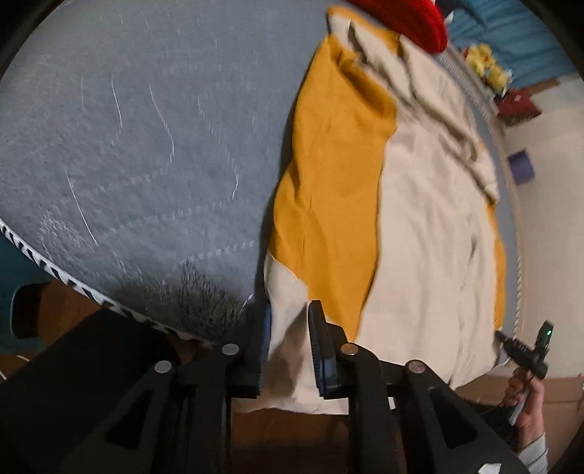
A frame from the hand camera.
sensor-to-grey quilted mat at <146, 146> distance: 0.115 m
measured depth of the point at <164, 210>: 0.116 m
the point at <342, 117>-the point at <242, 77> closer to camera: The point at <242, 77>
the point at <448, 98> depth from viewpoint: 0.281 m
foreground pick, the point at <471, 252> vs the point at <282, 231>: The point at <282, 231>
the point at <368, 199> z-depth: 0.180 m
